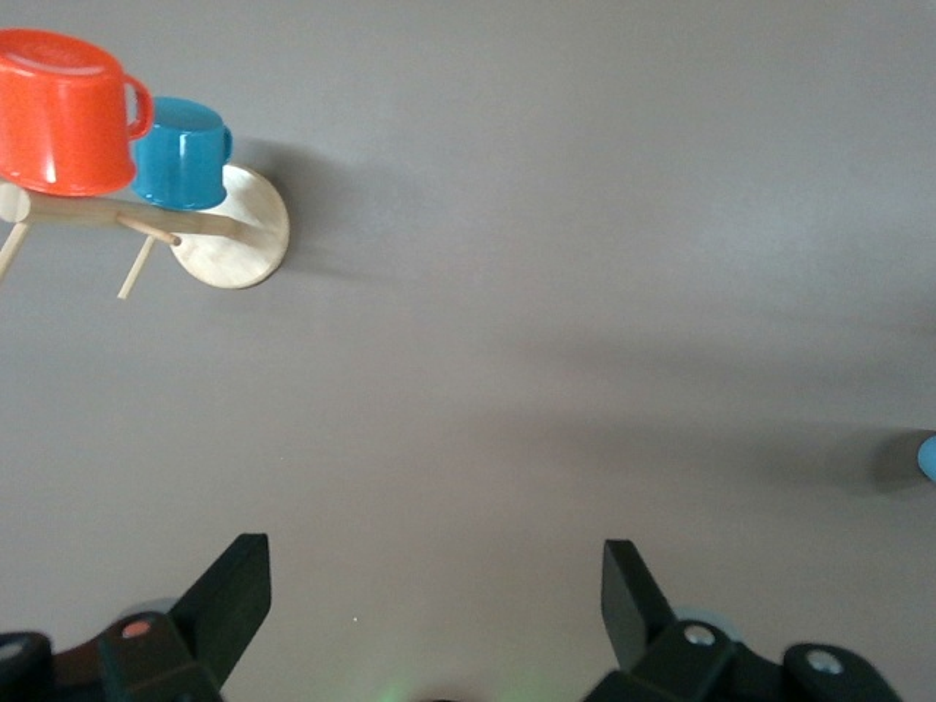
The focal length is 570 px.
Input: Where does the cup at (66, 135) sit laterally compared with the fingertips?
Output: Left by 225 millimeters
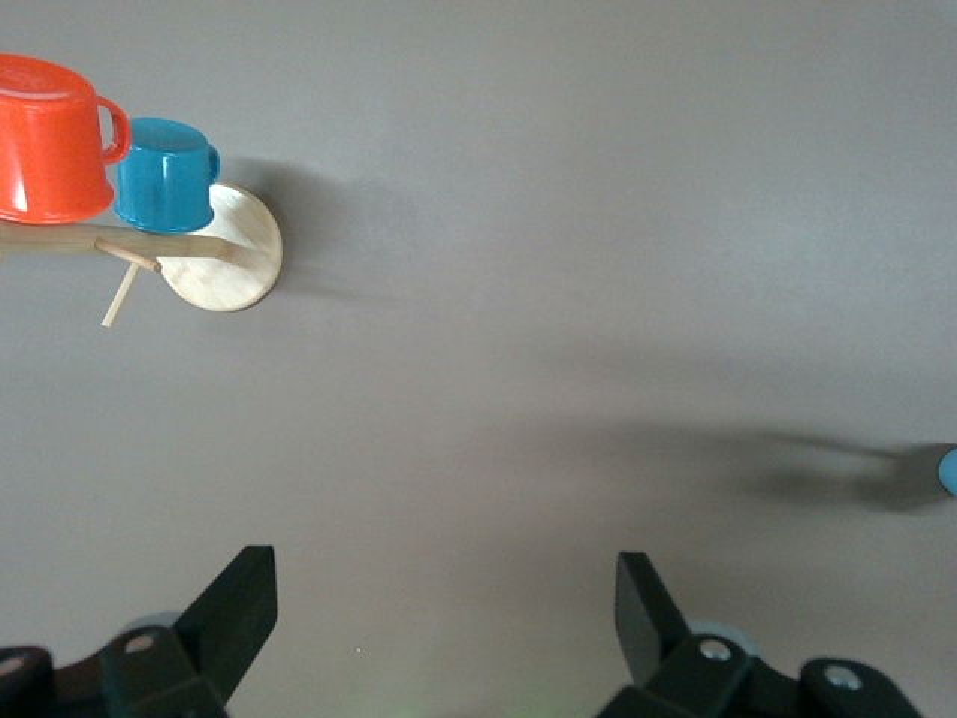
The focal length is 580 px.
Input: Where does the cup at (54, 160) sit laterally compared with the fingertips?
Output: Left by 233 millimeters
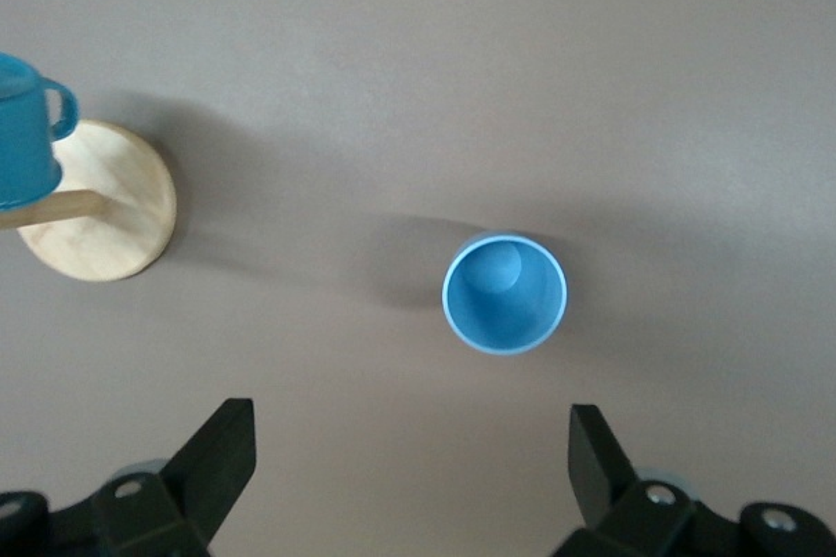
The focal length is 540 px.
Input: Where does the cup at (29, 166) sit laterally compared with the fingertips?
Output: Left by 236 millimeters
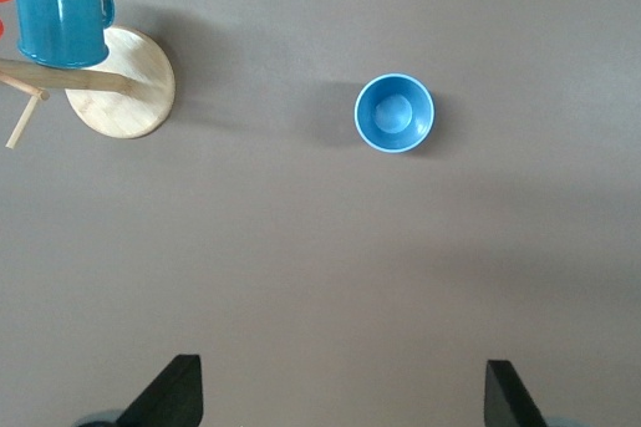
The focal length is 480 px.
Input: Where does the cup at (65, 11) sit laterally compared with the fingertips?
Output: Left by 264 millimeters
